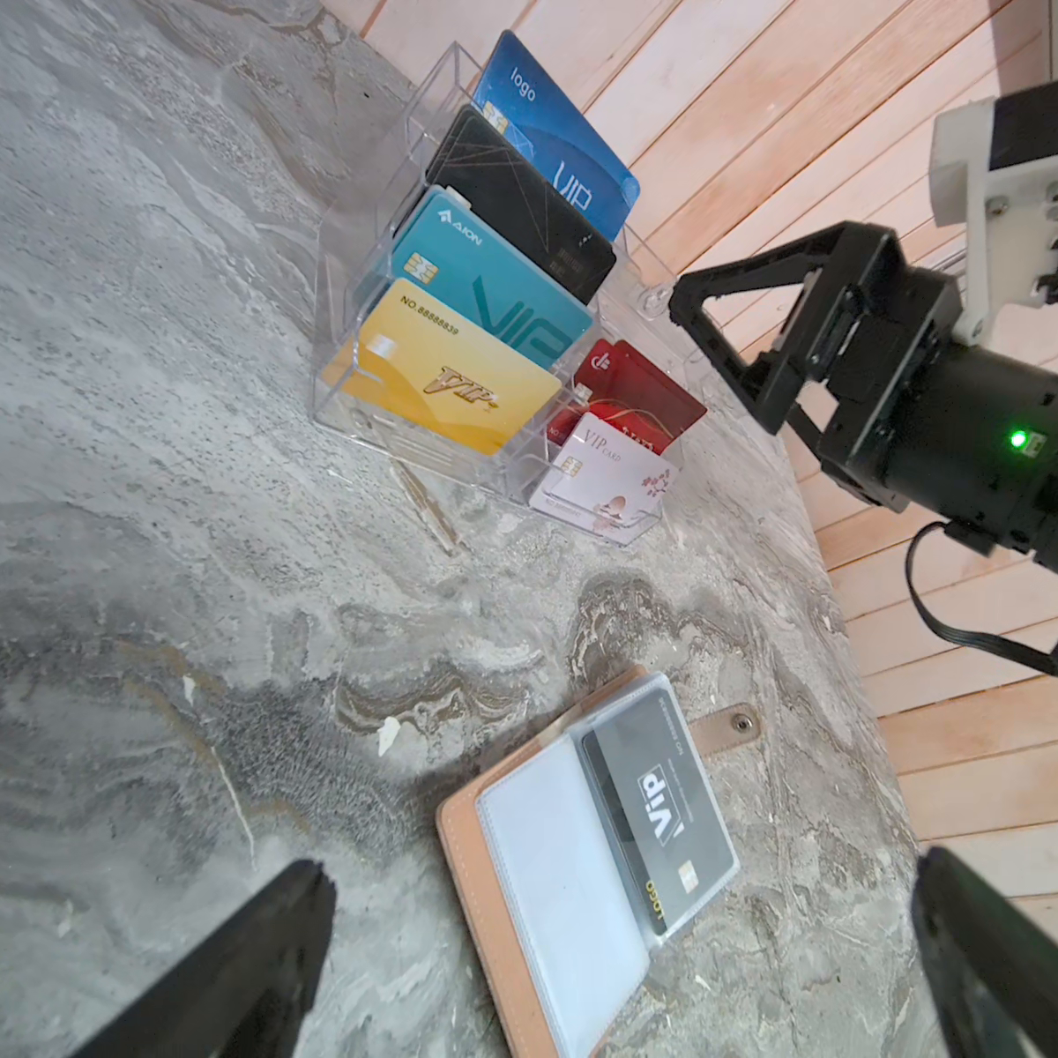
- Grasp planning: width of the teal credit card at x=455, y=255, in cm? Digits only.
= 3.0
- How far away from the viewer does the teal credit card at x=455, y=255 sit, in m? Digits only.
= 0.220
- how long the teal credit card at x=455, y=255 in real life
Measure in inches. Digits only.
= 3.2
